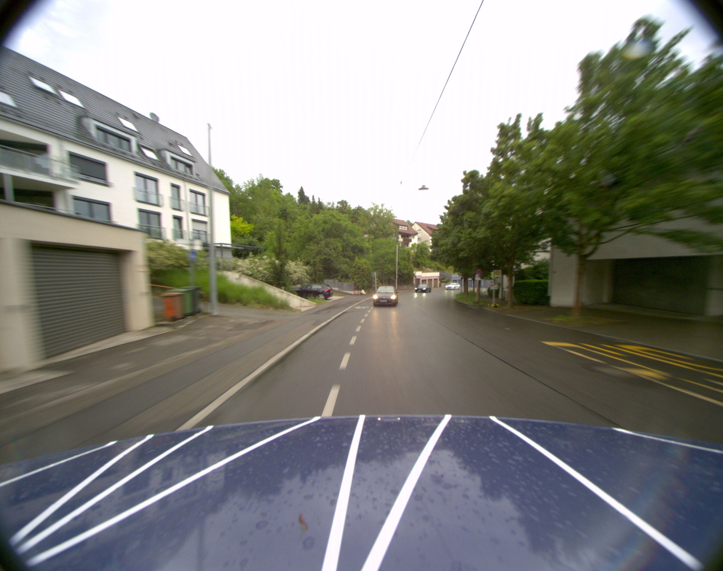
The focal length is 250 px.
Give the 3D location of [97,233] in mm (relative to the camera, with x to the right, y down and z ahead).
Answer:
(-6234, -1283, 5956)

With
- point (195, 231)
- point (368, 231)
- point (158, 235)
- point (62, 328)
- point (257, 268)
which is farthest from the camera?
point (368, 231)

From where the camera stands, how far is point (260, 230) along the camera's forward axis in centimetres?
5448

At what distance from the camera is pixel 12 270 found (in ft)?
13.9

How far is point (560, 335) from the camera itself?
8.88 metres

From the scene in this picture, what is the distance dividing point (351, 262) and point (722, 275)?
3294cm

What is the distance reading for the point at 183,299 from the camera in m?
8.60

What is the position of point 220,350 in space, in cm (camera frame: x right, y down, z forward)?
(-367, 161, 655)

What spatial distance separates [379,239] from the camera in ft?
191

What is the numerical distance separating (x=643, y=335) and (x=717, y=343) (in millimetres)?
1440

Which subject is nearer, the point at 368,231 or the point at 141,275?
the point at 141,275

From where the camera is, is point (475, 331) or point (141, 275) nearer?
point (141, 275)

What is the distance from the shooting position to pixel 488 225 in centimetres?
1378

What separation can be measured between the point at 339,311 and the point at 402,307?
479cm

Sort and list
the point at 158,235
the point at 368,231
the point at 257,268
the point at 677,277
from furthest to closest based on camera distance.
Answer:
the point at 368,231 > the point at 158,235 > the point at 257,268 > the point at 677,277

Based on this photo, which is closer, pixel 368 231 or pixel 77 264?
pixel 77 264

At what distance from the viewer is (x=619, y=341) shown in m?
7.74

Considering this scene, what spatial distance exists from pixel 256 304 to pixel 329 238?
24674 millimetres

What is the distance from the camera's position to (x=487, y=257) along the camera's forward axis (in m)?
19.8

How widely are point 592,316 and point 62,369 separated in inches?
739

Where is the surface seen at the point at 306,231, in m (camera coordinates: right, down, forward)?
(-8.04, -8.04, 36.06)

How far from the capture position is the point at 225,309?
11.0 m

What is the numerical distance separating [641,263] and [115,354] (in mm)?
20813
